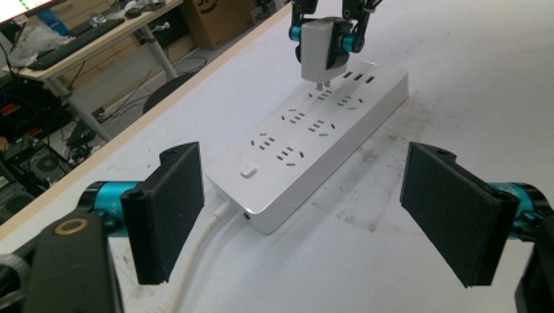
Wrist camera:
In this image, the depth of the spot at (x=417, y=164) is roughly 0.098 meters.
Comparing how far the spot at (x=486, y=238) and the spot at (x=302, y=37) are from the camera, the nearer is the spot at (x=486, y=238).
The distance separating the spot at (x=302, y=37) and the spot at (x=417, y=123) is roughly 0.136 meters.
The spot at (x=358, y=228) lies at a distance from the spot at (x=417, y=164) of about 0.126 meters.
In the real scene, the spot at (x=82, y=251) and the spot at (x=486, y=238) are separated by 0.088 meters, point to point.
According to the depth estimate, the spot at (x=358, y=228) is 0.212 meters from the camera.
